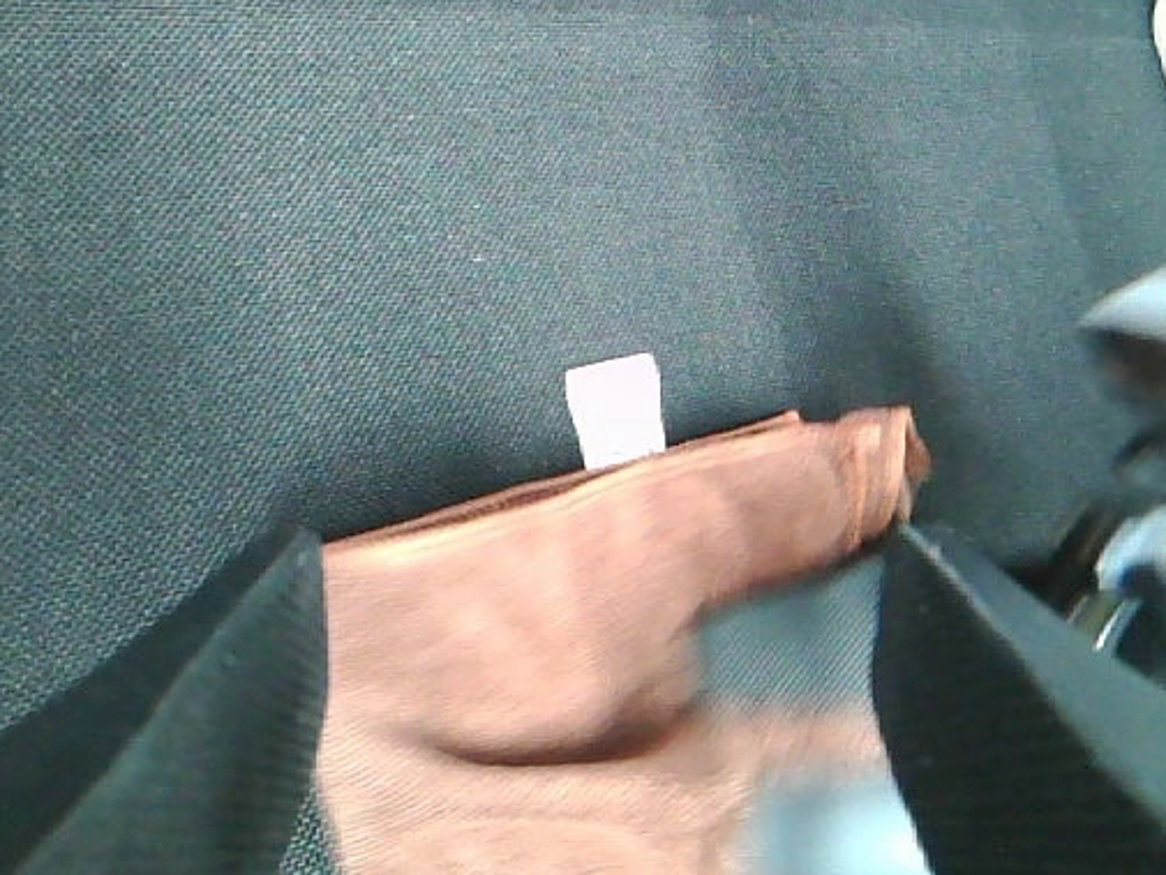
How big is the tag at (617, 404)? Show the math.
Actual size: about 2.8 cm
Endpoints: (606, 360), (631, 461)
Apparent size = sqrt((631 - 606)^2 + (461 - 360)^2) = 104 px
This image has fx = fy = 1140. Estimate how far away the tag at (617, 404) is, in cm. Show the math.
Depth = focal length * actual size / apparent size = 1140 * 2.8 / 104 = 30.7 cm
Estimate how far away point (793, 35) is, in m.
0.38
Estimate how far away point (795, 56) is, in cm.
37.8
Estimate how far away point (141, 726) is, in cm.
7.9
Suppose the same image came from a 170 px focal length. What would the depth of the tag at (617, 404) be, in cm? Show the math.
Depth = focal length * actual size / apparent size = 170 * 2.8 / 104 = 4.6 cm
